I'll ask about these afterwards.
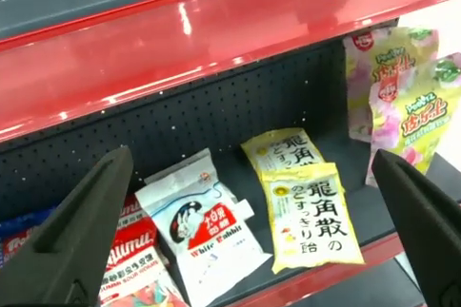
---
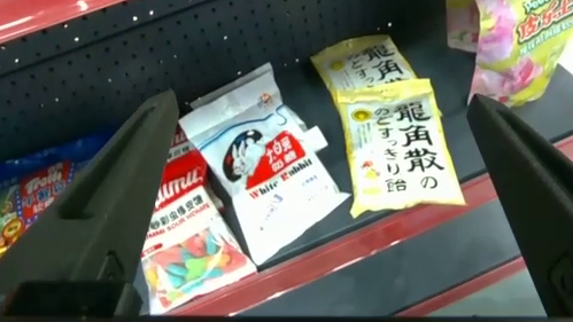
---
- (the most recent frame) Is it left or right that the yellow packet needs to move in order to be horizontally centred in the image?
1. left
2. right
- 1
